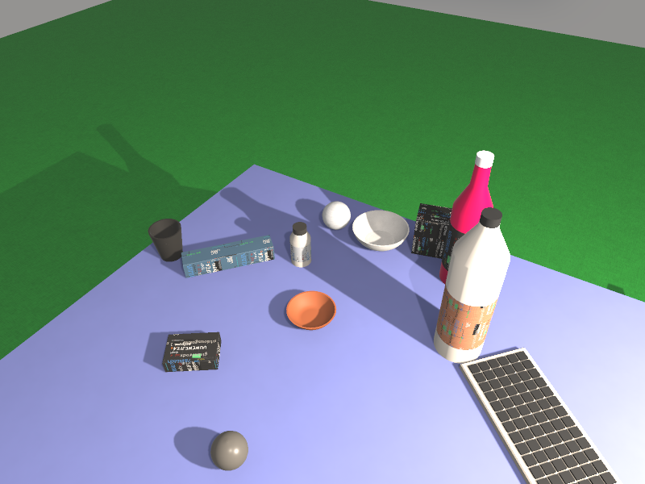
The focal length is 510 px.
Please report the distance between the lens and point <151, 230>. It's about 1111 millimeters away.
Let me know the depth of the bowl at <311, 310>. The bowl at <311, 310> sits about 1019 millimeters away.
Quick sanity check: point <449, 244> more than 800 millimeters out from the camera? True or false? True
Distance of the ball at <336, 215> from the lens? It's roughly 1165 millimeters from the lens.
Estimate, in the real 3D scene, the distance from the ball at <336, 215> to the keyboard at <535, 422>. approx 581 millimeters
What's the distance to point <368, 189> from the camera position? 2822 millimeters, roughly.
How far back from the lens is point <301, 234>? Close to 1064 millimeters.
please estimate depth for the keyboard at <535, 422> Approximately 820 millimeters.
